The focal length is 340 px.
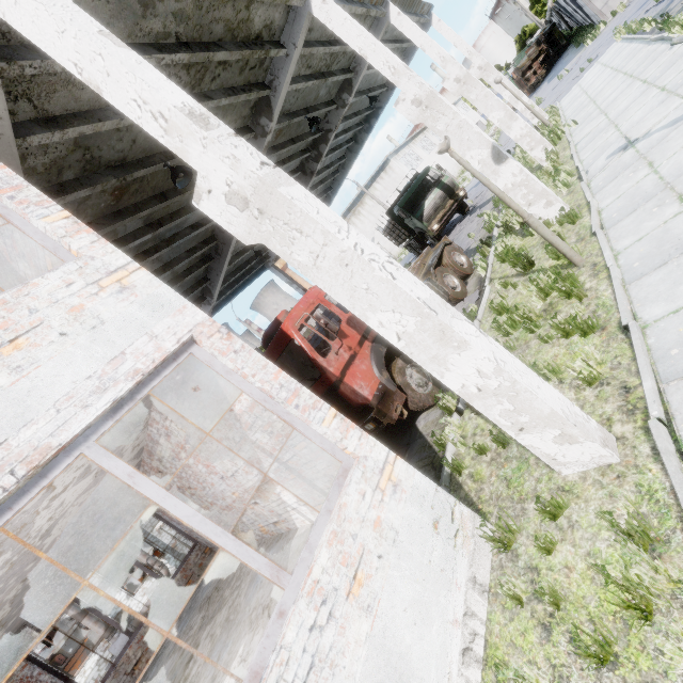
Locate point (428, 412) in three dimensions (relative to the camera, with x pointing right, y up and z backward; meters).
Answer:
(1.93, -1.58, -7.59)

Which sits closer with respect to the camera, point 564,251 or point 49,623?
point 564,251

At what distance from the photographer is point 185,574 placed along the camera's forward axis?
10.5m

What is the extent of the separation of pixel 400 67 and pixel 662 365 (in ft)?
26.0

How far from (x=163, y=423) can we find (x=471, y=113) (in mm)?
84283

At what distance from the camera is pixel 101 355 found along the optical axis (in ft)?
9.89

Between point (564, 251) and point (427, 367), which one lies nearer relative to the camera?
point (427, 367)

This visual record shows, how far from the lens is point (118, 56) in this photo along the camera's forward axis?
2.88m

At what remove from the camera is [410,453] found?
708 cm

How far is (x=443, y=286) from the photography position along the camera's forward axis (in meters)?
10.2

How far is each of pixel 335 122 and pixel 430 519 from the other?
15.7 meters

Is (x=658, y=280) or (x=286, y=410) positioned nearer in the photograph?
(x=286, y=410)

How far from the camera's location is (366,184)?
3912cm

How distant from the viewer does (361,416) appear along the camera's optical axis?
669 centimetres

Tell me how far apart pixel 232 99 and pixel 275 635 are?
9.76 metres

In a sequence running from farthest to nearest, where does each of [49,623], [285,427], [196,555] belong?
[49,623]
[196,555]
[285,427]

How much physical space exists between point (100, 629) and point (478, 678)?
94.5 ft

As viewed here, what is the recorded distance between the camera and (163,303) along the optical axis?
140 inches

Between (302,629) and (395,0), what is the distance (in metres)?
17.8

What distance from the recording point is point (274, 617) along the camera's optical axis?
2.73m

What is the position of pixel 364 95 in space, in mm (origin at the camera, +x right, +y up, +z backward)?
(1099, 11784, -16359)

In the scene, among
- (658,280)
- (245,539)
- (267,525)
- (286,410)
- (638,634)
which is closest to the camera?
(638,634)

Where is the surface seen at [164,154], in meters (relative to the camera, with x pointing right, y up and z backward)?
(-3.97, 4.21, -7.68)
